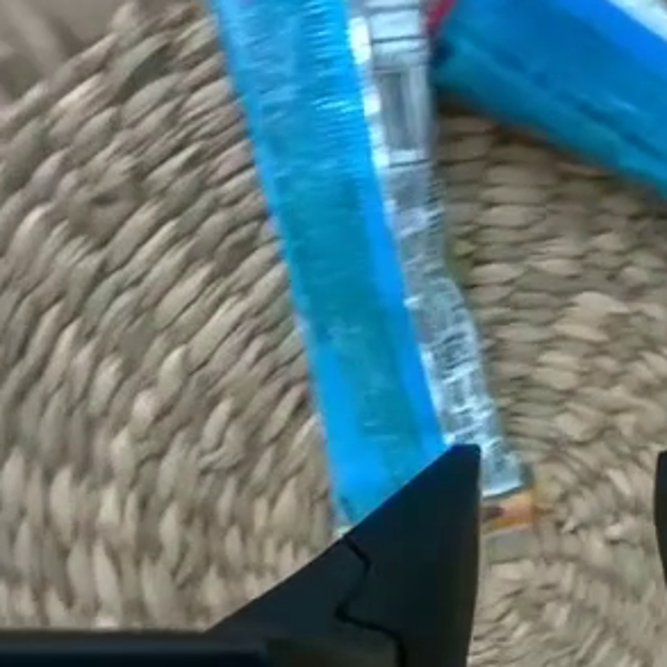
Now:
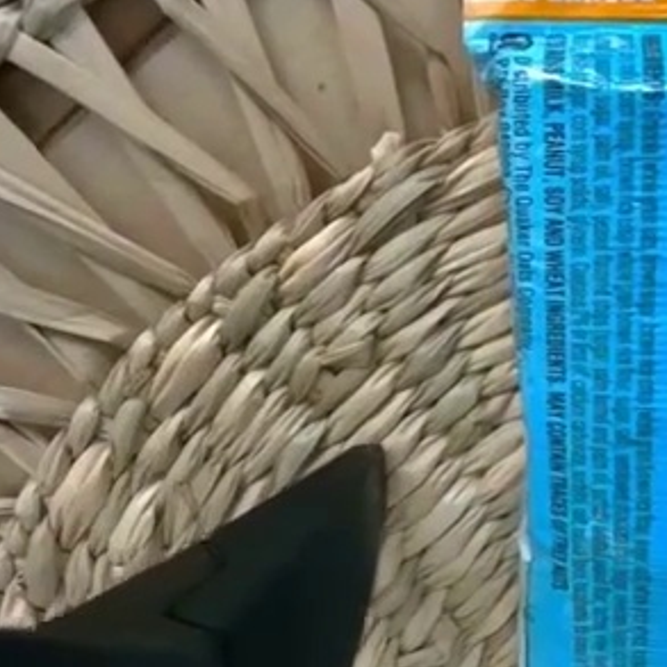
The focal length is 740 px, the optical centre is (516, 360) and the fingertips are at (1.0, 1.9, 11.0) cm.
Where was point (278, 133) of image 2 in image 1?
[32, 5]
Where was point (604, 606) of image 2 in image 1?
[360, 351]
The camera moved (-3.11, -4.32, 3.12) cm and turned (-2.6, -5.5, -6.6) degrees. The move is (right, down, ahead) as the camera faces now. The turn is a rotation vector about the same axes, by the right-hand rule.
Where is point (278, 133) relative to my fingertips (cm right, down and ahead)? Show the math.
Match in image 1: (32, 5)
Lens distortion: small
With the camera's turn undone = (32, 5) rotated by (2.6, 5.5, 6.6) degrees = (161, -65)
Parallax in y = -65 − 133 = -198 px
Pixels from centre = -65 − 360 = -425 px
Depth = (focal length × move down − pixels from centre × move ahead) / parallax = (740 × (-4.32) − (-425) × 3.12) / (-198) = (-3196.8 − (-1326)) / (-198) = -1870.8 / (-198) = 9.4 cm
Right of the camera = (x − centre x) × depth / focal length = (278 − 516) × 9.4 / 740 = -3.0 cm
Down from the camera = (y − centre y) × depth / focal length = (133 − 360) × 9.4 / 740 = -2.9 cm
From the fingertips = (right, down, depth) − fingertips = (-3.0, -2.9, 9.4) − (1.0, 1.9, 11.0) = (-4.0, -4.8, -1.6) cm
Between the fingers? no
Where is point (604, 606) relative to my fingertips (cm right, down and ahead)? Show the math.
Match in image 1: (360, 351)
Lens distortion: small
With the camera's turn undone = (360, 351) rotated by (2.6, 5.5, 6.6) degrees = (437, 304)
Parallax in y = 304 − 606 = -302 px
Pixels from centre = 304 − 360 = -56 px
Depth = (focal length × move down − pixels from centre × move ahead) / parallax = (740 × (-4.32) − (-56) × 3.12) / (-302) = (-3196.8 − (-174.72)) / (-302) = -3022.08 / (-302) = 10.0 cm
Right of the camera = (x − centre x) × depth / focal length = (604 − 516) × 10.0 / 740 = 1.2 cm
Down from the camera = (y − centre y) × depth / focal length = (606 − 360) × 10.0 / 740 = 3.3 cm
From the fingertips = (right, down, depth) − fingertips = (1.2, 3.3, 10.0) − (1.0, 1.9, 11.0) = (0.2, 1.4, -1.0) cm
Between the fingers? maybe
